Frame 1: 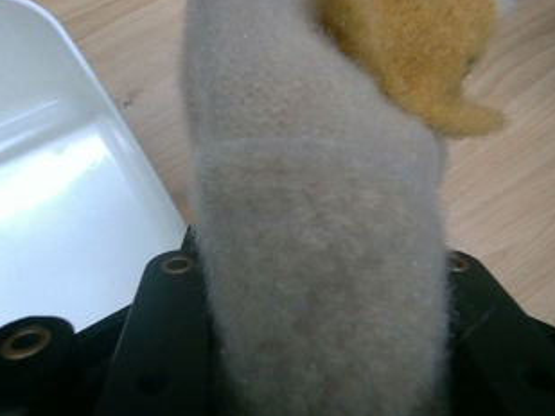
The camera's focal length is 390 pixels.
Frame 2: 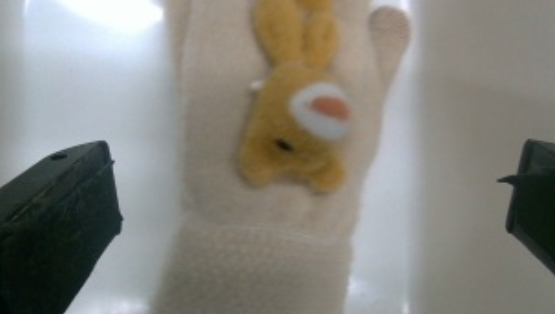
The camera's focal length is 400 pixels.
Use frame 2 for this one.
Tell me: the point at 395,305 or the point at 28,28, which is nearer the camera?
The point at 28,28, by the look of it.
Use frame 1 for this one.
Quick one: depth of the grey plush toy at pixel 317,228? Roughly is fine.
Approximately 6 centimeters.
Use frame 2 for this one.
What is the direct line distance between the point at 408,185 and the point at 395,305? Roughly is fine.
roughly 6 centimeters
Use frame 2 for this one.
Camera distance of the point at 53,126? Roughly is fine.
I'd say 16 centimeters.
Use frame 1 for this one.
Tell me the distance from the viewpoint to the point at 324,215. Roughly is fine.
It's 6 centimeters away.
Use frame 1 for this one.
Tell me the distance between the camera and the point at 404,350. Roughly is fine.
Maybe 6 centimeters.
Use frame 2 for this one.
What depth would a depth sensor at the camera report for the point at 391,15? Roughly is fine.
20 centimeters.
